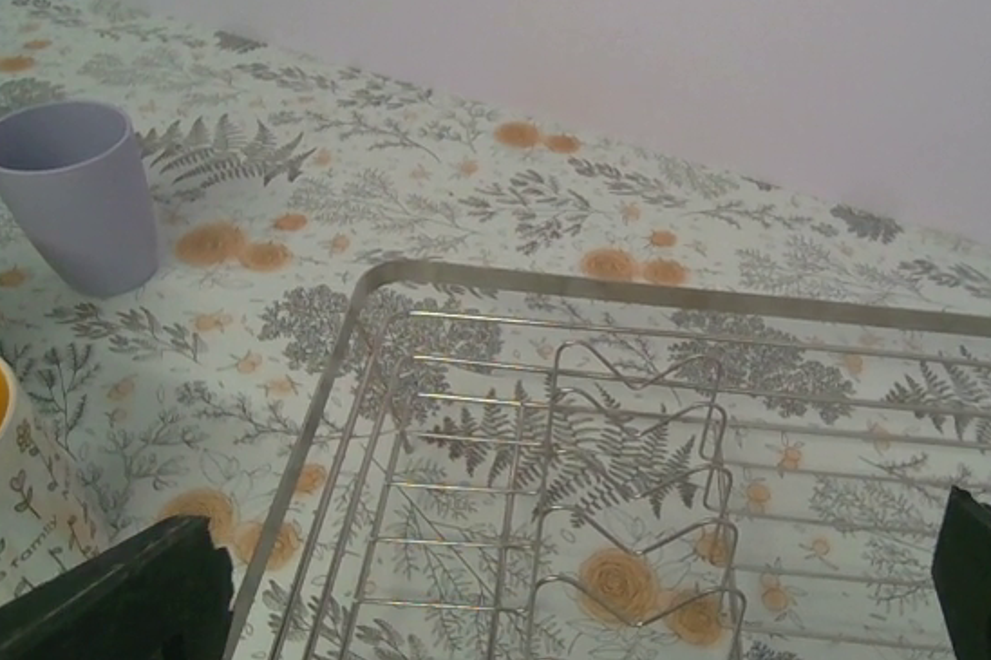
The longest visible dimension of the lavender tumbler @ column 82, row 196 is 12.0 centimetres.
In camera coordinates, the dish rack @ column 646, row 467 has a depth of 43.9 centimetres.
